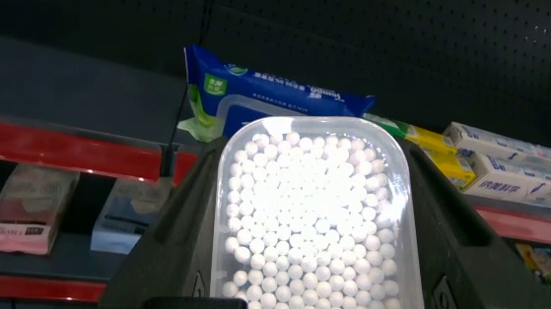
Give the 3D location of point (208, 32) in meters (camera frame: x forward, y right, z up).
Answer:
(0.554, -0.113, 0.205)

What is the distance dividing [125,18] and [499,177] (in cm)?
61.1

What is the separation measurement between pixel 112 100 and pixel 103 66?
2.83 inches

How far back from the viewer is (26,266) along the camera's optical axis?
24.01 inches

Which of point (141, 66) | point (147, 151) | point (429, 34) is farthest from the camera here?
point (429, 34)

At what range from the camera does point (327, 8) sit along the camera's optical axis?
0.544 m

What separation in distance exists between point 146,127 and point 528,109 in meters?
0.799

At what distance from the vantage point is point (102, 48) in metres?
0.456

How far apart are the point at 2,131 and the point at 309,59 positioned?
459mm

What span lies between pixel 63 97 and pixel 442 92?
2.176 feet

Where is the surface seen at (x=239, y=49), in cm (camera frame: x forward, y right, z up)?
(57.2, -6.4, 18.3)

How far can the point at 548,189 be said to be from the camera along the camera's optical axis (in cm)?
47.4

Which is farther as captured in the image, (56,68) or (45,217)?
(45,217)

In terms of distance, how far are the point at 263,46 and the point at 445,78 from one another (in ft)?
1.220

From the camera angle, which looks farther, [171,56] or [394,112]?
[394,112]

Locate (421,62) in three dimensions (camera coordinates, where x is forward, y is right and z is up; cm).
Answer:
(62.6, 28.4, 17.9)

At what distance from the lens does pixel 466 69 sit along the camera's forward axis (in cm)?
63.8

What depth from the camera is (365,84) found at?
0.643 metres

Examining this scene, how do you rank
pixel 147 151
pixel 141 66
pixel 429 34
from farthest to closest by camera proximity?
pixel 429 34 → pixel 141 66 → pixel 147 151

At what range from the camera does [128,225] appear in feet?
2.229

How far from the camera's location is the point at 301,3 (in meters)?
0.536

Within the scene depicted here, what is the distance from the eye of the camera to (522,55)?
0.625 meters
